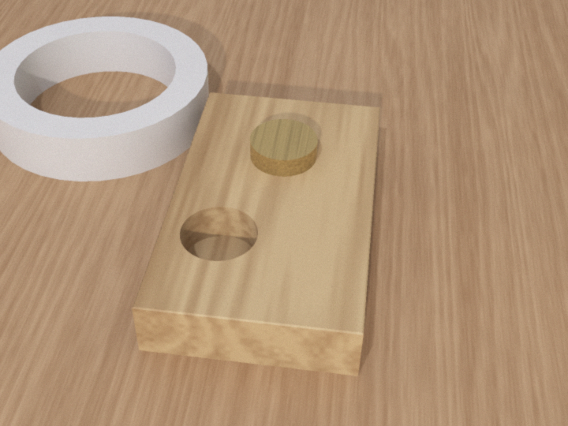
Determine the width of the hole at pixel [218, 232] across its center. ~0.03 m
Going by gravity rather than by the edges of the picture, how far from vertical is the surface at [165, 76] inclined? ~0 deg
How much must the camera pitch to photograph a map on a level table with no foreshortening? ~47 deg
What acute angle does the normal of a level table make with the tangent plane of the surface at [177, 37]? ~90 deg
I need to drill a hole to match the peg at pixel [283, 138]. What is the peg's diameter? ~0.03 m
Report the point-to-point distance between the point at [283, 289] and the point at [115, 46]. ~0.20 m
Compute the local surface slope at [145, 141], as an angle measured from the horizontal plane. ~90 deg
